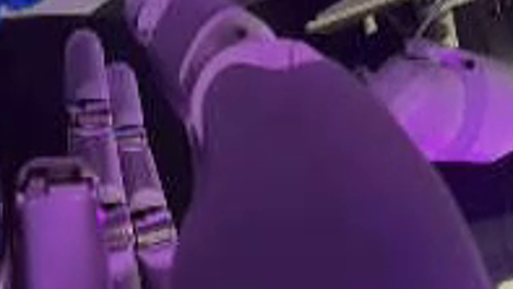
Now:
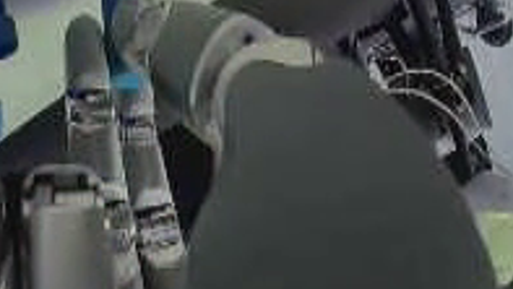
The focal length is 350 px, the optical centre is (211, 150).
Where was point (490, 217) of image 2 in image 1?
out of view
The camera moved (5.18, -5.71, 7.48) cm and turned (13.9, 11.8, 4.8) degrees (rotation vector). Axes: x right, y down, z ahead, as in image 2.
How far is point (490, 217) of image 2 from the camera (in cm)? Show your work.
Match in image 1: out of view, so can't triangulate
Depth by eye ≈ 38.2 cm
